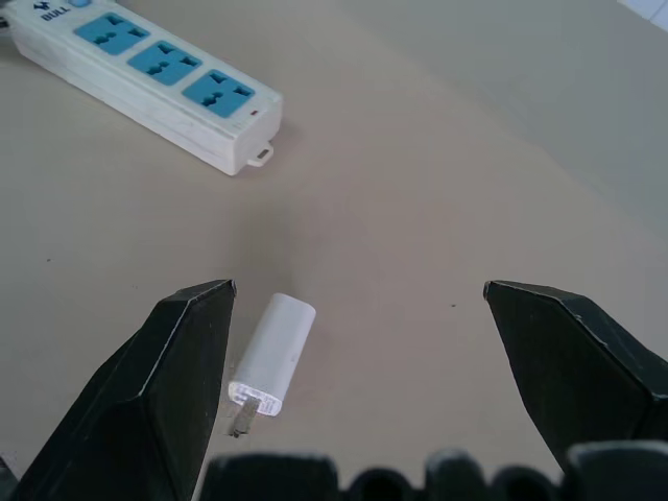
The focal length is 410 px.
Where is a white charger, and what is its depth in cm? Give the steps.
Pixel: (261, 383)
Opposite edges: (243, 357), (291, 375)
Size in pixels = sqrt((291 - 243)^2 + (375 - 357)^2) = 51 px
Real size: about 2.3 cm
Depth = focal length * real size / size in pixels = 410 * 2.3 / 51 = 18.5 cm
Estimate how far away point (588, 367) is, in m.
0.07
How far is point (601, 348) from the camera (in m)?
0.06
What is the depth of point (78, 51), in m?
0.24
